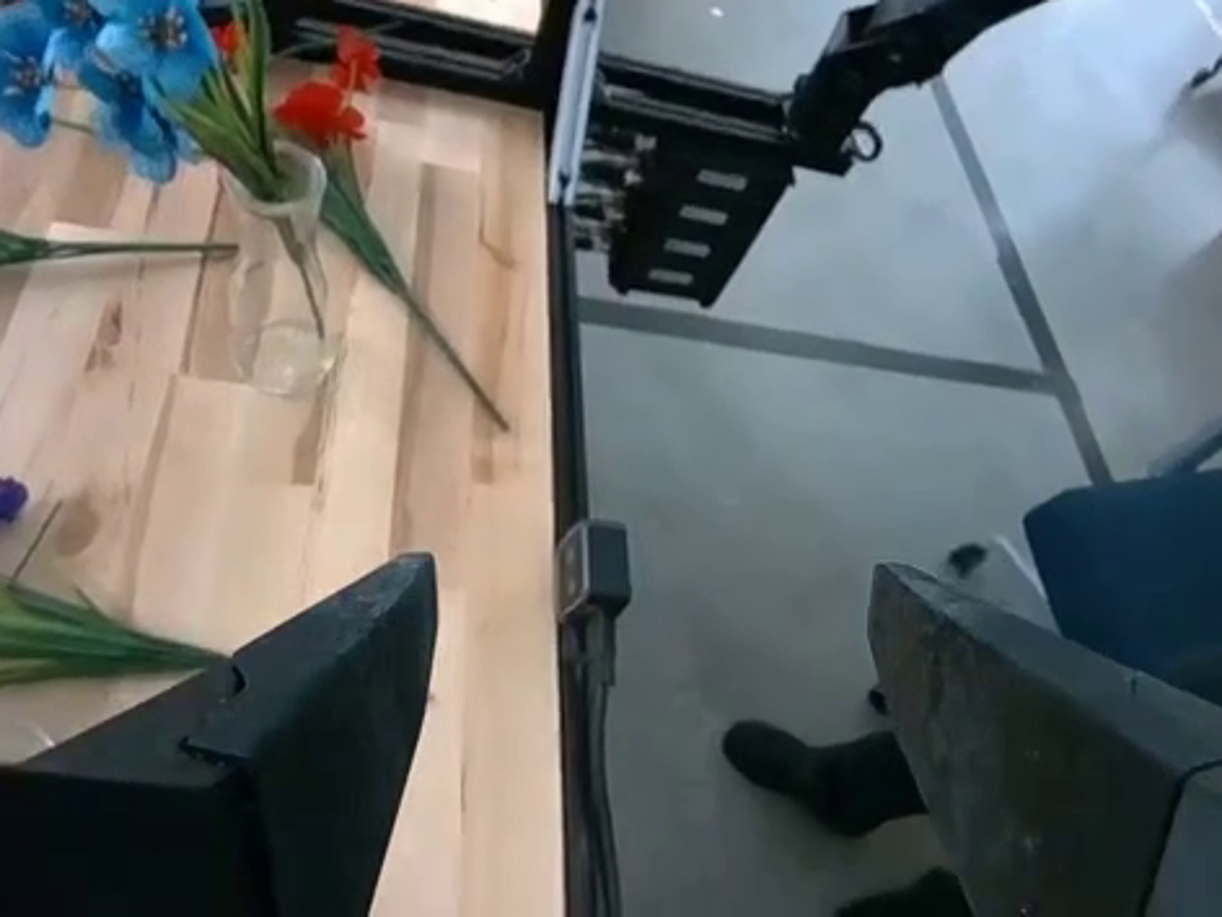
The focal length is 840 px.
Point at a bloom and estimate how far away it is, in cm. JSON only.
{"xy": [311, 112], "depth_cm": 56.2}
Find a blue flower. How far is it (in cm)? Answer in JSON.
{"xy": [6, 66], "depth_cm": 22.6}
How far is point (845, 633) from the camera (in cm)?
153.4
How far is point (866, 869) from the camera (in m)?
1.313
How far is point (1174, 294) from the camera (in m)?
2.486
